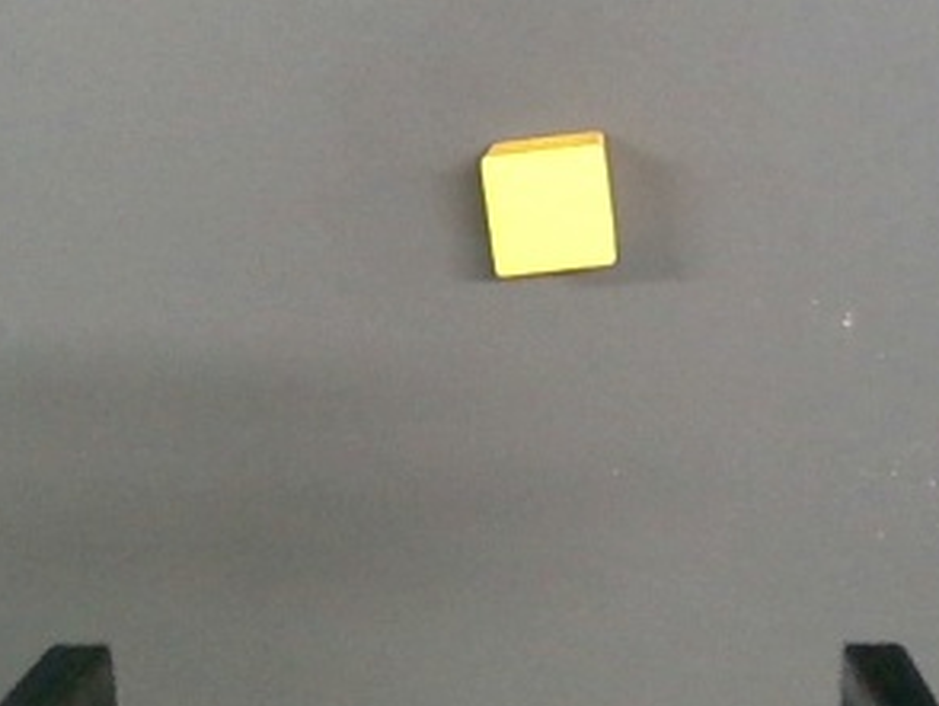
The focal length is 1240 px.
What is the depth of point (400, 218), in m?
0.561
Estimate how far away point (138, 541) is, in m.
0.598
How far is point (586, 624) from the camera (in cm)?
59.5
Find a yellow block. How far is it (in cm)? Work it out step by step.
Position in the image: (544, 183)
Edges: (541, 140), (556, 270)
Size in the image = sqrt((556 - 541)**2 + (270 - 140)**2) = 131 px
Physical size ~ 5.4 cm
Depth = focal length * physical size / size in the image = 1240 * 5.4 / 131 = 51.1 cm
